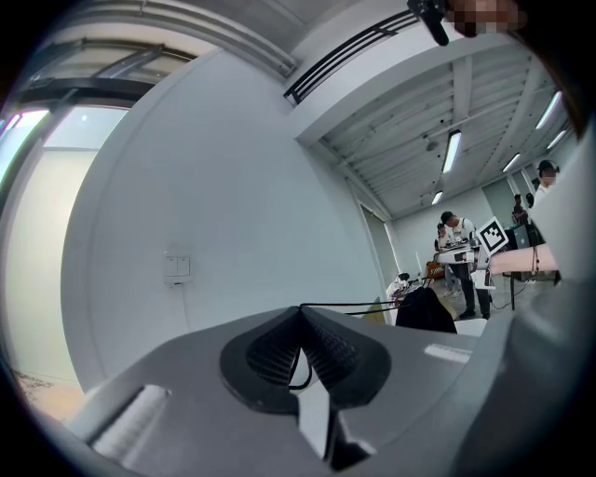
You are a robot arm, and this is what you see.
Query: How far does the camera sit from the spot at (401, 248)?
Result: Approximately 179.8in.
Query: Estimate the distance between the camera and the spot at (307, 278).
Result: Approximately 28.7in.
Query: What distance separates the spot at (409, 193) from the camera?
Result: Approximately 128.4in.
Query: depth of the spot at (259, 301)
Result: Approximately 19.7in.
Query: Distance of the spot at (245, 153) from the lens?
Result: Approximately 27.2in.
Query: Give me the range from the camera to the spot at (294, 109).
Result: Approximately 48.3in.
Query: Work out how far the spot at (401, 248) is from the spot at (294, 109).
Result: Approximately 217.6in.
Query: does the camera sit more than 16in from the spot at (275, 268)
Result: Yes.
